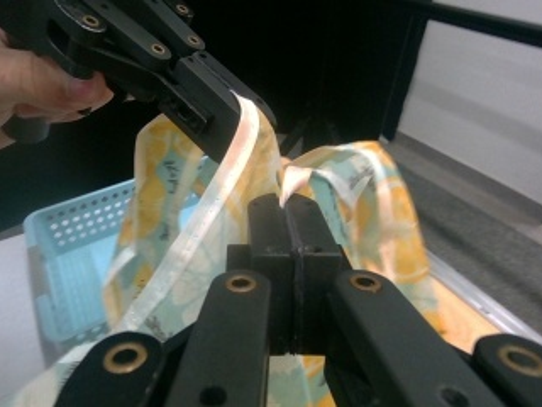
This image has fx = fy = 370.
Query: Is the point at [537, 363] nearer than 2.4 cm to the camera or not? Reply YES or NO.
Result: NO
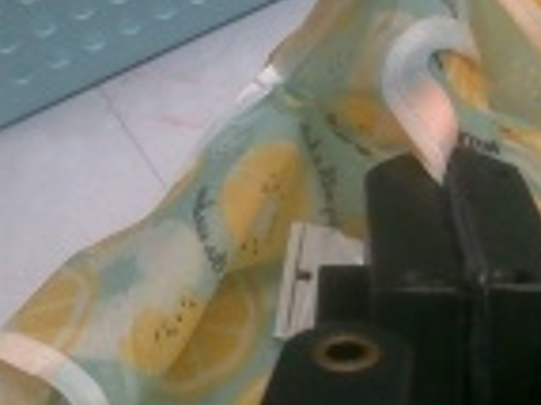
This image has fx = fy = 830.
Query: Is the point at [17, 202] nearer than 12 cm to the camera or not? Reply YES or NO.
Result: NO
